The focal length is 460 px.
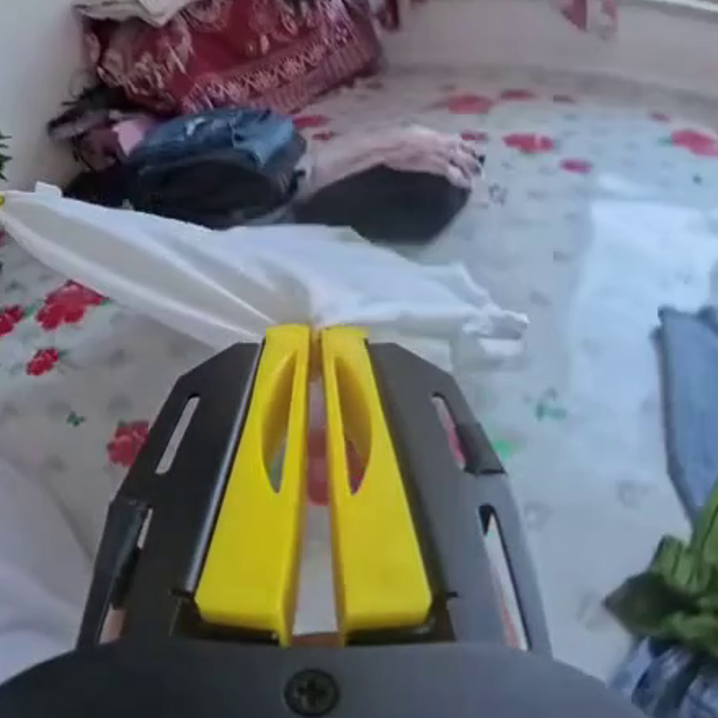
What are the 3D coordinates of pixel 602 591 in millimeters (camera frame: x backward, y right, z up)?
(-433, 272, -251)

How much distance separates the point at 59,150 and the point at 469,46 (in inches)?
68.47

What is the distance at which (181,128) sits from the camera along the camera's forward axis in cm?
92.5

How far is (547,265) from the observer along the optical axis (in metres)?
0.824

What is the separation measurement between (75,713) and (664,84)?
209.6 centimetres

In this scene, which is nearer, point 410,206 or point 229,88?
point 410,206

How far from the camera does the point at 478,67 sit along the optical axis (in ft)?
5.511

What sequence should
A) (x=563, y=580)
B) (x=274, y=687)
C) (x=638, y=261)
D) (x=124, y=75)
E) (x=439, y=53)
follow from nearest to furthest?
(x=274, y=687) < (x=563, y=580) < (x=638, y=261) < (x=124, y=75) < (x=439, y=53)

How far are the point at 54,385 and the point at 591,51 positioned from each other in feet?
6.745

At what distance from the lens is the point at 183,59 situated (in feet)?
4.065

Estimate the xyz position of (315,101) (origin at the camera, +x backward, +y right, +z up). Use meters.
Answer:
(-1.705, -0.154, 1.057)

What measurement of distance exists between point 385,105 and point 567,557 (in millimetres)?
1597

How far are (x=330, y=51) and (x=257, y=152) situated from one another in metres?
1.189

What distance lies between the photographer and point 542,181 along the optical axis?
104.8cm

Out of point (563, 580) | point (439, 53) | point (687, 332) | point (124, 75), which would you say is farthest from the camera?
point (439, 53)

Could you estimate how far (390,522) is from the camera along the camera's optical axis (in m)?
0.072

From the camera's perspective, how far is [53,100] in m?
1.313

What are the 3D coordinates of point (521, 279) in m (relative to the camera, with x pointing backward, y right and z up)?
(-0.803, 0.297, 0.140)

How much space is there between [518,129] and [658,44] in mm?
772

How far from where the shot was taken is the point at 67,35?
1235 mm

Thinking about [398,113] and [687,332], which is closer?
[687,332]

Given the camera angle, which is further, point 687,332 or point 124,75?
point 124,75

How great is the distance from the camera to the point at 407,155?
808 mm
